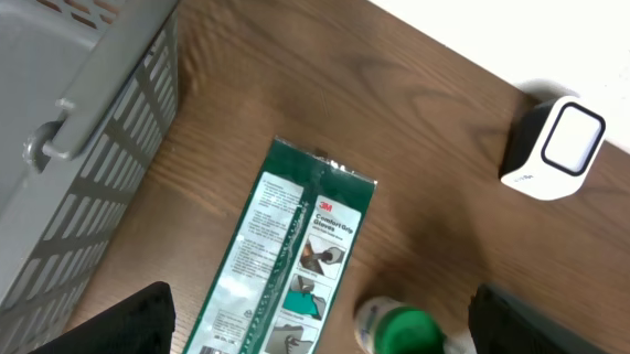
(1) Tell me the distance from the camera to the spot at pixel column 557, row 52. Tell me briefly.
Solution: Its depth is about 450 mm.
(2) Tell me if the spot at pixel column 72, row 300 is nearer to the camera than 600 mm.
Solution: yes
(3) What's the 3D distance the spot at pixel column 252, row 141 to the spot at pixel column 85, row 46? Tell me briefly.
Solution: It comes to 201 mm.
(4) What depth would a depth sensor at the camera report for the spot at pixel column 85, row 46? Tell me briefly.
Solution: 381 mm or so.
